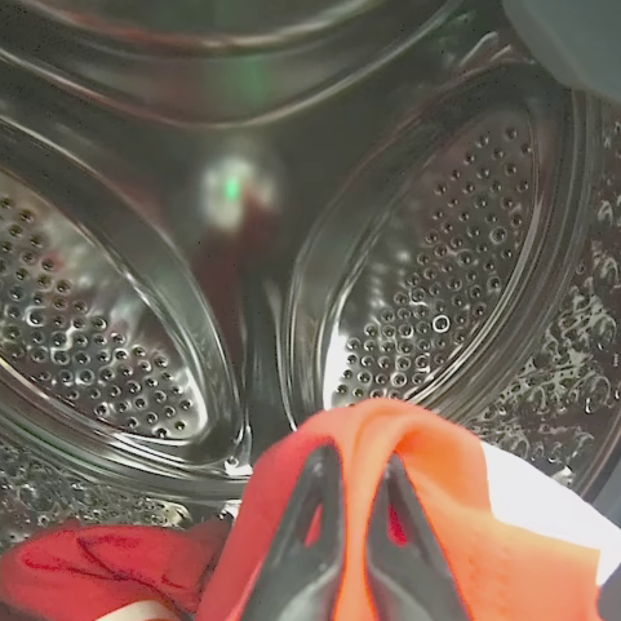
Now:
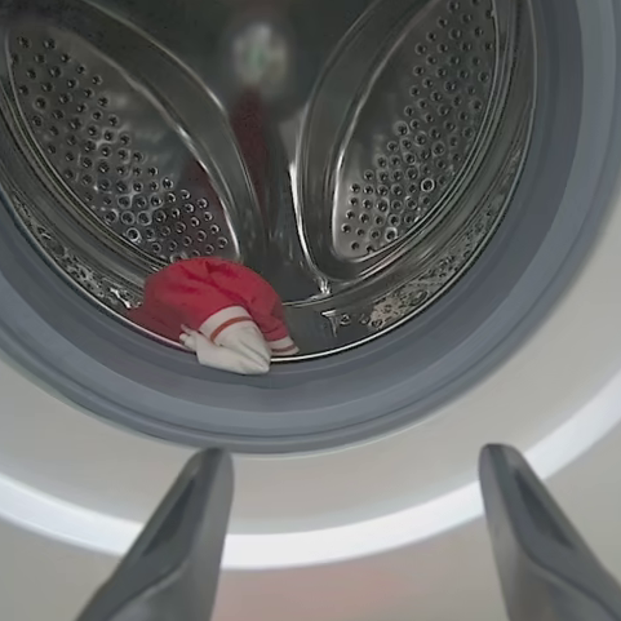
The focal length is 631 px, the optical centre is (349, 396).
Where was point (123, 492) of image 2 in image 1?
out of view
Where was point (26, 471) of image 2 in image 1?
out of view
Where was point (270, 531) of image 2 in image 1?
out of view
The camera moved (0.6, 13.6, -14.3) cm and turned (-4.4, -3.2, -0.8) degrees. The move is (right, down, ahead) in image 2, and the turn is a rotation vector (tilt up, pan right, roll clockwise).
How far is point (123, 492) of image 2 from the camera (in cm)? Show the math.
Match in image 1: out of view, so can't triangulate
Estimated depth ≈ 37.4 cm
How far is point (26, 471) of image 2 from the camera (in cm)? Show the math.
Match in image 1: out of view, so can't triangulate
Estimated depth ≈ 35.6 cm
